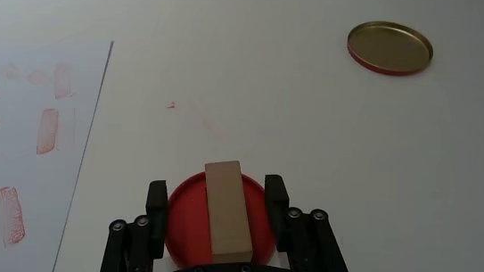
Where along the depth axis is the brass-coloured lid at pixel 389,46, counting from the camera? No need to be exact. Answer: Estimated at 29 cm.
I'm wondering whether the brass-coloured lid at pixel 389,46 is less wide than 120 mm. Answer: yes
